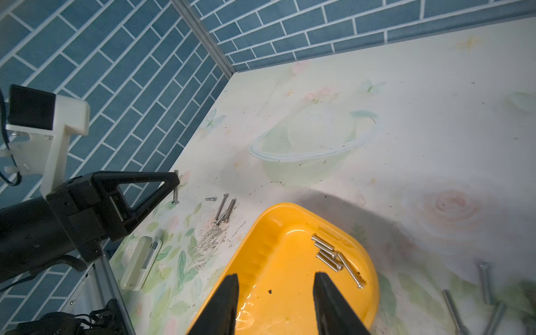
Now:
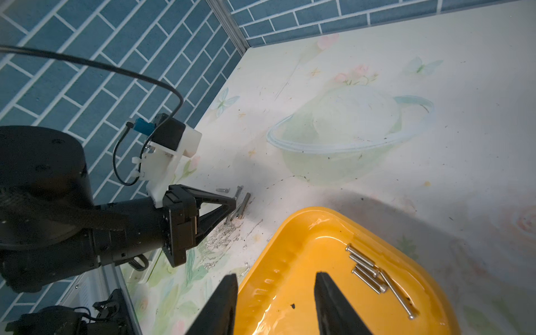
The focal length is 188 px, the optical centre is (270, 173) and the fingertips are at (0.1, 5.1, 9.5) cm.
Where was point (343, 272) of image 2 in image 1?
[310, 258]
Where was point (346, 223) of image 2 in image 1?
[311, 216]
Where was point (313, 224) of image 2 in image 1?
[285, 219]
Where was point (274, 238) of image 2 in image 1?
[249, 232]
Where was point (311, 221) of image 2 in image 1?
[282, 217]
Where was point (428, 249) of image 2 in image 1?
[373, 232]
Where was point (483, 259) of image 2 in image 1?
[412, 235]
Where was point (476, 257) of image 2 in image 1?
[407, 234]
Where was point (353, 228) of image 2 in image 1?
[316, 220]
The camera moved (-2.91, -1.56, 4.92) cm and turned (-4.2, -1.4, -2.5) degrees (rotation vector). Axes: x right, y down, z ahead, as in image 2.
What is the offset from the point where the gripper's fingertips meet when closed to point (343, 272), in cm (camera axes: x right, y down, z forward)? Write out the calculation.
Same point in image 1: (310, 258)
Lens distortion: small
With the camera's turn undone = (310, 258) rotated by (4.2, 1.4, 2.5) degrees = (310, 244)
Parallax in x = 310 − 343 = -33 px
Pixels from centre = 310 − 270 = 40 px
Depth = (focal length × move right − pixels from centre × move ahead) / parallax = (188 × (-2.91) − 40 × 4.92) / (-33) = (-547.08 − 196.8) / (-33) = -743.88 / (-33) = 22.5 cm
Right of the camera ≈ 8.6 cm
Down from the camera ≈ 11.0 cm
From the fingertips = (right, down, depth) − fingertips = (8.6, 11.0, 22.5) − (0.1, 5.1, 9.5) = (8.5, 5.9, 13.0) cm
Between the fingers? no
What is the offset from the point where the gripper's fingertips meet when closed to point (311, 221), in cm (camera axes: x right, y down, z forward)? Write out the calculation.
Same point in image 1: (282, 217)
Lens distortion: small
With the camera's turn undone = (282, 217) rotated by (4.2, 1.4, 2.5) degrees = (285, 203)
Parallax in x = 285 − 311 = -26 px
Pixels from centre = 285 − 270 = 15 px
Depth = (focal length × move right − pixels from centre × move ahead) / parallax = (188 × (-2.91) − 15 × 4.92) / (-26) = (-547.08 − 73.8) / (-26) = -620.88 / (-26) = 23.9 cm
Right of the camera ≈ 5.1 cm
Down from the camera ≈ 5.7 cm
From the fingertips = (right, down, depth) − fingertips = (5.1, 5.7, 23.9) − (0.1, 5.1, 9.5) = (5.0, 0.6, 14.4) cm
Between the fingers? no
